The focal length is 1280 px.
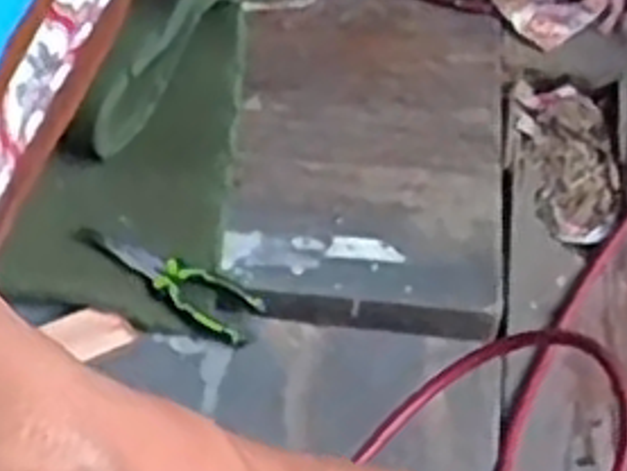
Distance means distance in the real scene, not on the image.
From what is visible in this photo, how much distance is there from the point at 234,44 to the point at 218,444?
4.044 ft

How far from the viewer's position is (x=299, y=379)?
4.000 feet

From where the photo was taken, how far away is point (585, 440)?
1191mm

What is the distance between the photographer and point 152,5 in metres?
1.329

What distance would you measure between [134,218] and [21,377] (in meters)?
1.065

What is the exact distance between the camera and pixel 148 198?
1.286 meters

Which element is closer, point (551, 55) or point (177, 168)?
point (177, 168)

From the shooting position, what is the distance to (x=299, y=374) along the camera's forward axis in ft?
4.014

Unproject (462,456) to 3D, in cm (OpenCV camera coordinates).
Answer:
(13.5, 20.1, 117.2)

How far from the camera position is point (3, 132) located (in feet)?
2.751

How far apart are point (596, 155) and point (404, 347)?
14.89 inches

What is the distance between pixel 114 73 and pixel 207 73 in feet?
0.486

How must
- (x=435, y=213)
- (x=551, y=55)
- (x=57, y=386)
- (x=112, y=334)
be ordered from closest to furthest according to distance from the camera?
(x=57, y=386)
(x=112, y=334)
(x=435, y=213)
(x=551, y=55)

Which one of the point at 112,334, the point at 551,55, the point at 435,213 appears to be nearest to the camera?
the point at 112,334

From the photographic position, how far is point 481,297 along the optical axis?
126.7cm

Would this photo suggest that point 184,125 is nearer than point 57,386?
No

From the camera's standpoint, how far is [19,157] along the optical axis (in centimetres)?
85.8

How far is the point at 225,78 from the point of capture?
1.431 meters

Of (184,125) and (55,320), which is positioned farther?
(184,125)

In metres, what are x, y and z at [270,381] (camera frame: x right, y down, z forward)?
(-0.041, 0.139, 1.214)

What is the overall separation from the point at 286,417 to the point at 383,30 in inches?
22.06

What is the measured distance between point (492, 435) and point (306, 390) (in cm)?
17.7

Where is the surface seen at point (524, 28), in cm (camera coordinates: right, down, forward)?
(25.1, -24.8, 155.9)
